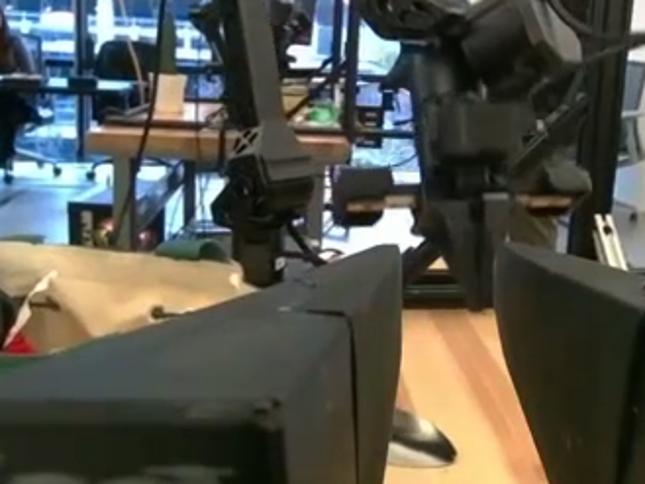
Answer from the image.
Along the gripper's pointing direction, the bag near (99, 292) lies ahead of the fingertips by 213 millimetres.
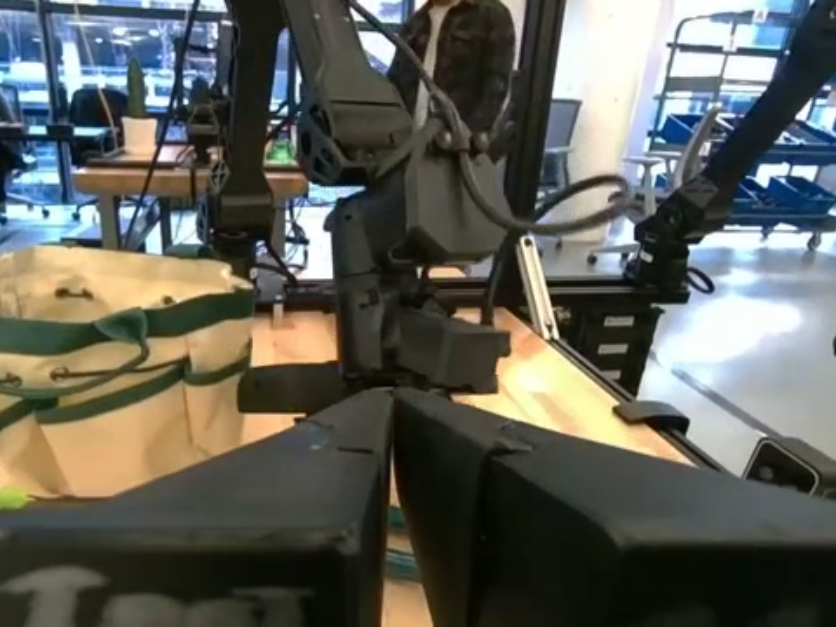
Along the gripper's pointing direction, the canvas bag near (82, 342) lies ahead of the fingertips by 195 millimetres.
